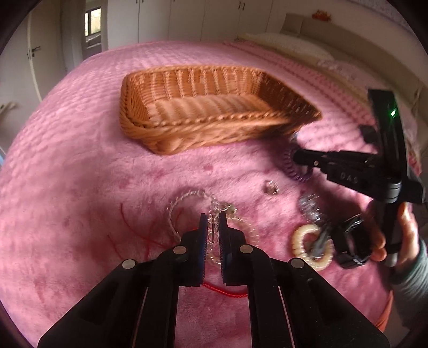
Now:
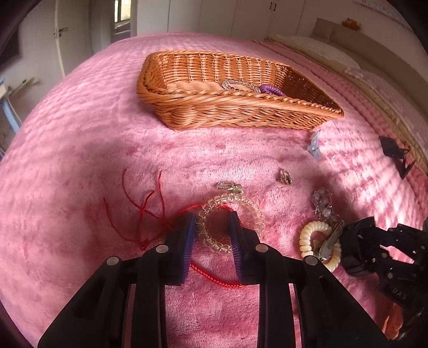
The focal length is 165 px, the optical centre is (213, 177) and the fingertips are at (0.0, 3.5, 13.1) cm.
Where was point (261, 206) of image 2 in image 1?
[254, 220]
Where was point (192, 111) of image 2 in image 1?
[178, 139]
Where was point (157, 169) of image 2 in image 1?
[153, 199]
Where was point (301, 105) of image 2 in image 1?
[281, 117]
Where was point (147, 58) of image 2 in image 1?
[123, 81]
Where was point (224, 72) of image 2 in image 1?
[201, 86]
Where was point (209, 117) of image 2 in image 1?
[195, 141]
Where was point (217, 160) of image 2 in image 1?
[207, 182]
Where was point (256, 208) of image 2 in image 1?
[250, 223]
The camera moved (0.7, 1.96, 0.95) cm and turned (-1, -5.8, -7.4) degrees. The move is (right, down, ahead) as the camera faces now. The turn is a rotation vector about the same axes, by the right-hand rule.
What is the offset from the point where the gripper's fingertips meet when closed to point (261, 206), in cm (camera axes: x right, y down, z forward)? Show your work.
Same point in image 1: (254, 220)
Lens distortion: too large to triangulate
Estimated depth ≈ 14.0 cm
Right of the camera ≈ 4.2 cm
Down from the camera ≈ 2.6 cm
Offset = (right, down, depth) − fingertips = (4.2, 2.6, 14.0) − (0.0, 3.5, 13.1) = (4.2, -0.9, 0.9) cm
Would closing now pinch that exact spot? maybe
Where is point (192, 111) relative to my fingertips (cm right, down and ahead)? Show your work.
Same point in image 1: (178, 139)
Lens distortion: too large to triangulate
Estimated depth ≈ 14.6 cm
Right of the camera ≈ -2.1 cm
Down from the camera ≈ -6.2 cm
Offset = (right, down, depth) − fingertips = (-2.1, -6.2, 14.6) − (0.0, 3.5, 13.1) = (-2.1, -9.7, 1.5) cm
Would closing now pinch that exact spot? no
